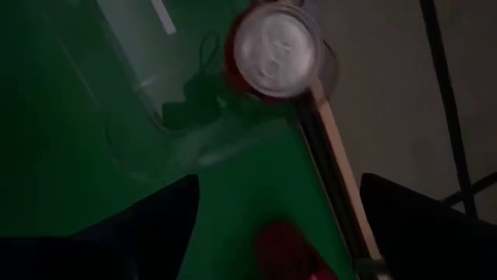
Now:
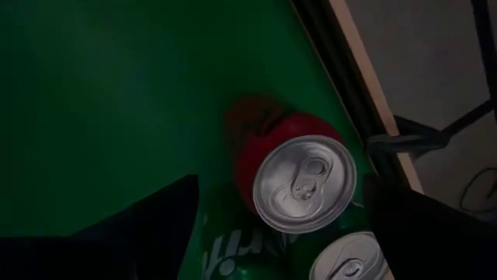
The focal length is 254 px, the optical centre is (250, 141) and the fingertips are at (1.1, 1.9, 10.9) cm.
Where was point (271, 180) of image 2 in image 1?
out of view
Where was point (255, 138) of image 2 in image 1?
out of view
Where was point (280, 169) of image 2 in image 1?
out of view
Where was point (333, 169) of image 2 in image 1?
out of view
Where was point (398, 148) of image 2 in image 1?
[378, 271]
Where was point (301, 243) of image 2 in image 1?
out of view
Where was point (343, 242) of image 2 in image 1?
out of view
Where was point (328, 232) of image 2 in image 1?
out of view
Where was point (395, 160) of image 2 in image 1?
[375, 279]
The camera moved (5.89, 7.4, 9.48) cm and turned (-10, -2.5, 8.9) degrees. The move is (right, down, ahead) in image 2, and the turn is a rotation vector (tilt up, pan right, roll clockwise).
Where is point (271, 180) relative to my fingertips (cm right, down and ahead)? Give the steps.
Match in image 1: out of view, so can't triangulate
Depth by eye: about 12.4 cm
Right of the camera = (x - centre x) * depth / focal length = (271 - 250) * 12.4 / 254 = 1.0 cm
Down from the camera = (y - centre y) * depth / focal length = (180 - 141) * 12.4 / 254 = 1.9 cm
From the fingertips = (right, down, depth) - fingertips = (1.0, 1.9, 12.4) - (1.1, 1.9, 10.9) = (-0.1, 0.0, 1.5) cm
Would closing now pinch that exact spot? maybe
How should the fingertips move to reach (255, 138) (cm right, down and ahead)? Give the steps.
Match in image 1: out of view, so can't triangulate
Depth by eye: about 13.2 cm
Right of the camera = (x - centre x) * depth / focal length = (255 - 250) * 13.2 / 254 = 0.3 cm
Down from the camera = (y - centre y) * depth / focal length = (138 - 141) * 13.2 / 254 = -0.2 cm
From the fingertips = (right, down, depth) - fingertips = (0.3, -0.2, 13.2) - (1.1, 1.9, 10.9) = (-0.8, -2.1, 2.3) cm
Would closing now pinch that exact spot? no
